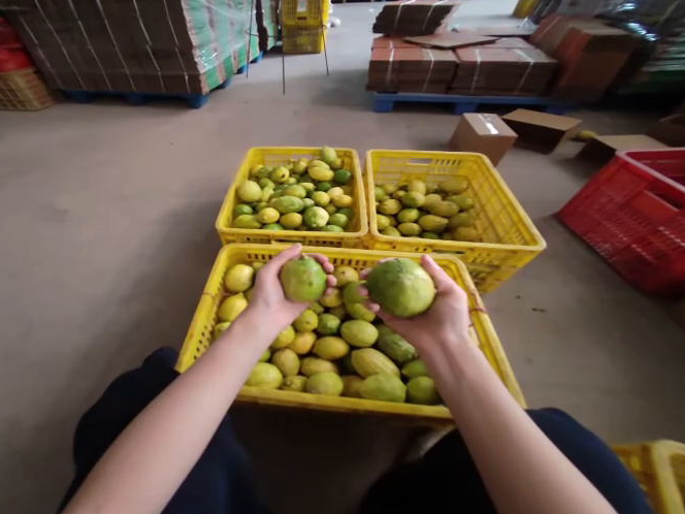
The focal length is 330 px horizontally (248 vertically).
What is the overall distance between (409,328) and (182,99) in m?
2.135

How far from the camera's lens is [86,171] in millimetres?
1195

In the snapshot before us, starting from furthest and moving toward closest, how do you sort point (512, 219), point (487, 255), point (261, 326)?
point (512, 219) → point (487, 255) → point (261, 326)

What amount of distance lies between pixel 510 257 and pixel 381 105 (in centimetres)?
136.9

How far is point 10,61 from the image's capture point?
130.6cm

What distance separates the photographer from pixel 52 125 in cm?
148.7

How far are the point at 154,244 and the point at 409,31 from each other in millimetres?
2304

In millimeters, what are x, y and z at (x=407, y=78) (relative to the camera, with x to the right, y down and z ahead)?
(330, -1209, 1607)

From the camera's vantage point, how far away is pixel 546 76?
5.584 ft

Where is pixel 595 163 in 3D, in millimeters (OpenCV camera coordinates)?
(1078, -561, 1636)

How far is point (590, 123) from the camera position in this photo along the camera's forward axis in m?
1.959

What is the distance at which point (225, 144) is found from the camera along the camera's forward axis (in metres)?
1.394

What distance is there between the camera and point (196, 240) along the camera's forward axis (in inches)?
38.86

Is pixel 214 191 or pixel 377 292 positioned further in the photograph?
pixel 214 191

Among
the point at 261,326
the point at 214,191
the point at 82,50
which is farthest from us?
the point at 82,50

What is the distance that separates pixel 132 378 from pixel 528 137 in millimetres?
1921

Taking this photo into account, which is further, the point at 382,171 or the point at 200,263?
the point at 382,171

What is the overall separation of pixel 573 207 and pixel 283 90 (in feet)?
5.739

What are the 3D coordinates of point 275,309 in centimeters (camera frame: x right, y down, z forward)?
(-7.2, 7.1, 34.8)

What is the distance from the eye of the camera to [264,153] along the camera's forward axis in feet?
3.192

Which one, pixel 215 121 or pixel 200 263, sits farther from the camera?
pixel 215 121

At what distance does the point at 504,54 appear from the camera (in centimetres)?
166.0

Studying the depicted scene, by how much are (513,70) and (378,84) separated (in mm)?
647
